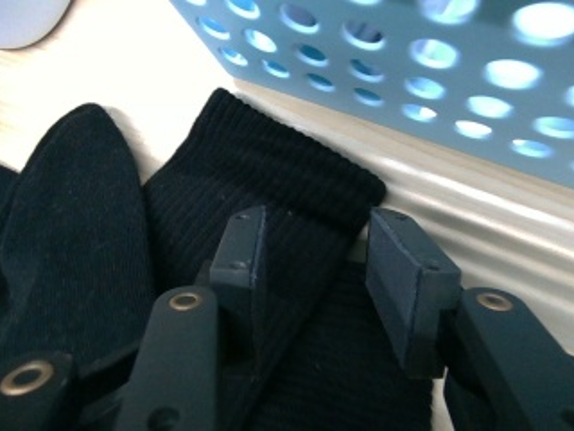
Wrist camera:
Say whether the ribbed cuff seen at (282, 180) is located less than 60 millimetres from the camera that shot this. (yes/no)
no

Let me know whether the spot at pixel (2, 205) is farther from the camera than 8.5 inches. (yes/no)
no

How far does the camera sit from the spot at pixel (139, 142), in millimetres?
Its depth is about 153 millimetres.

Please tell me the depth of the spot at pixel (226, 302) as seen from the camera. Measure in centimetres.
It's 7.3 centimetres away.

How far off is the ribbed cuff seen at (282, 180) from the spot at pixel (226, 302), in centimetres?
It's about 5.4 centimetres.

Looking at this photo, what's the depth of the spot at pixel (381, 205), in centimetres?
It's roughly 11.6 centimetres from the lens.

